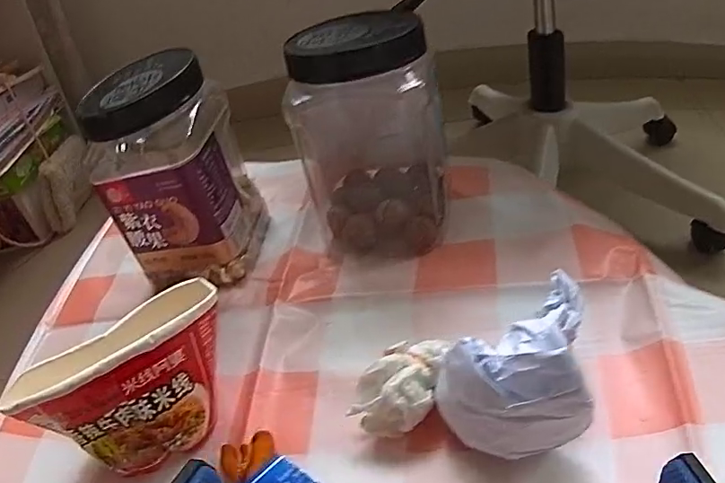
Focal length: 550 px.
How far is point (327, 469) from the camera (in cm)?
29.2
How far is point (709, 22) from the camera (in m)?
1.053
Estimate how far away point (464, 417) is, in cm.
26.6
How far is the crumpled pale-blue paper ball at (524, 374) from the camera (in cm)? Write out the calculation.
Actual span ~ 6.0 cm
Edge pixels: (499, 338), (571, 441)
Apparent span = sqrt((571 - 499)**2 + (441 - 338)**2) = 126 px
Depth = focal length * actual span / apparent span = 550 * 6.0 / 126 = 26.2 cm
